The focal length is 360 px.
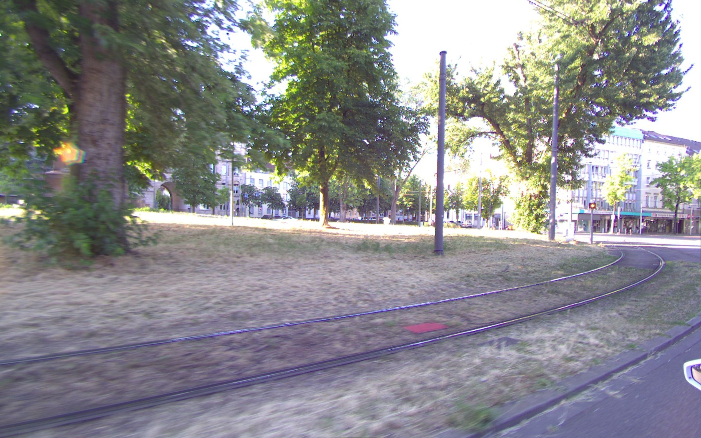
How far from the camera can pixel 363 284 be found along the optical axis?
7.37 meters

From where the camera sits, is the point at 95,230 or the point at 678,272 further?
the point at 678,272

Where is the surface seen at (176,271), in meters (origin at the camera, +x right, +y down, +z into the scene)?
(-3.49, 0.94, 7.11)

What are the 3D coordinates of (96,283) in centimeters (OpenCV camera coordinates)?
(-430, 100, 602)

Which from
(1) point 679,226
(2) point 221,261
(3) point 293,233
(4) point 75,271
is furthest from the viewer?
(1) point 679,226

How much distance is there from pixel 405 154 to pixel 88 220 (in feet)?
47.0

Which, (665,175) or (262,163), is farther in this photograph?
(665,175)

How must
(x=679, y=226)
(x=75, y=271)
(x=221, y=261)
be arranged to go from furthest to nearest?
(x=679, y=226)
(x=221, y=261)
(x=75, y=271)

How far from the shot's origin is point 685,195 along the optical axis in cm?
6809

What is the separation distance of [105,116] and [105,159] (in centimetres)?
82

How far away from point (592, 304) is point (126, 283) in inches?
337

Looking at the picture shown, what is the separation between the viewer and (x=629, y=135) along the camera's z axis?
70919 mm

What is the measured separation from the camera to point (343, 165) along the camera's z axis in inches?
668

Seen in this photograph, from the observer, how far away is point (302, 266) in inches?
328

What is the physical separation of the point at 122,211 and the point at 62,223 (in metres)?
0.95

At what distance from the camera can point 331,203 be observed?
252 feet

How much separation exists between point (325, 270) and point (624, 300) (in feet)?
20.1

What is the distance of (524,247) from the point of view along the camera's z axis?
52.8 feet

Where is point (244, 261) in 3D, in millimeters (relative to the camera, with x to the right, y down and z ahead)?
(-2558, 906, 8476)

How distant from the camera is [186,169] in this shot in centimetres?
918

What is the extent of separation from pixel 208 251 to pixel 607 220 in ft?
294

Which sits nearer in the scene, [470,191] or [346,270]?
[346,270]

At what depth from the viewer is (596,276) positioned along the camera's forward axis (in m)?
9.86
